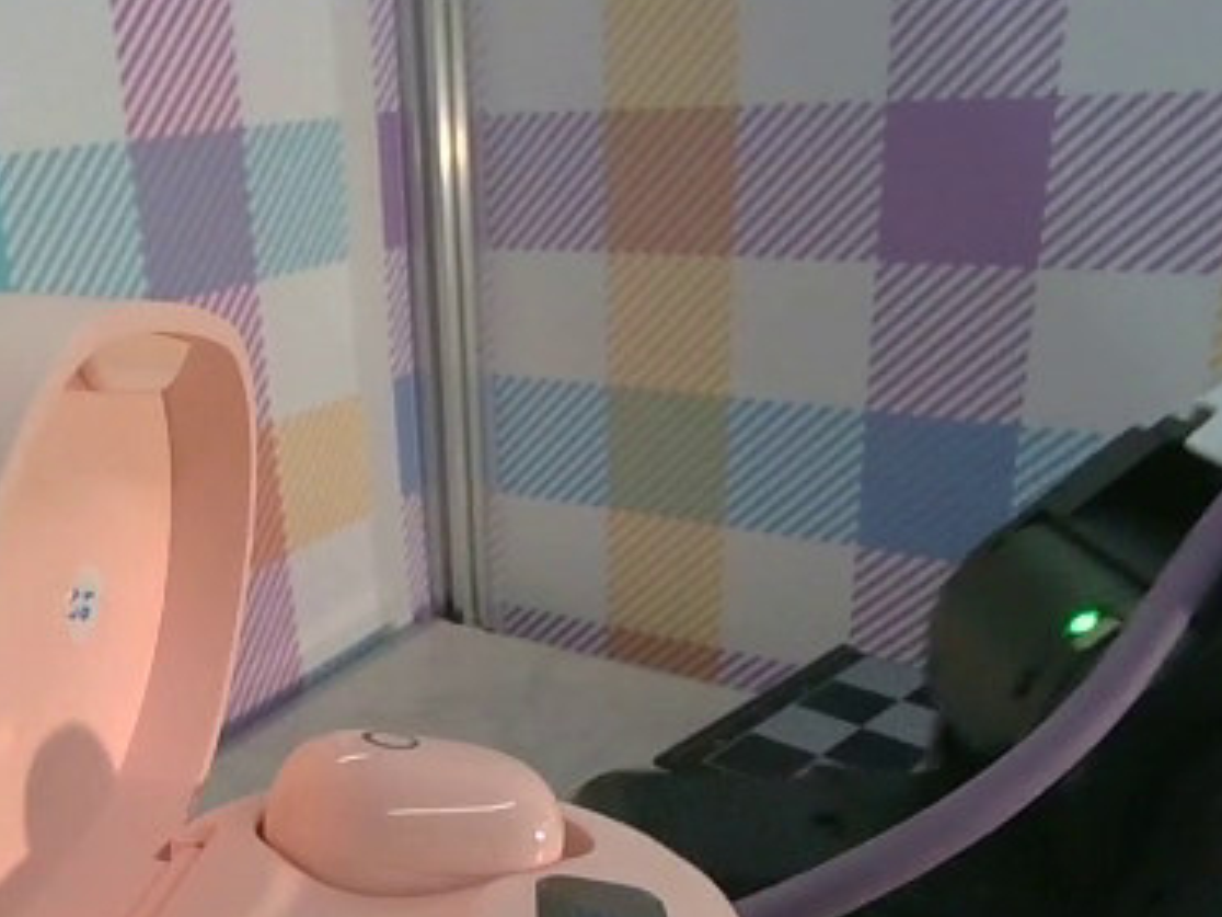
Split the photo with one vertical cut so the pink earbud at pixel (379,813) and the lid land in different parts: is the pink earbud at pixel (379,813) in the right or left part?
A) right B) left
A)
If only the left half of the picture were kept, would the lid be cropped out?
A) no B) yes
A)
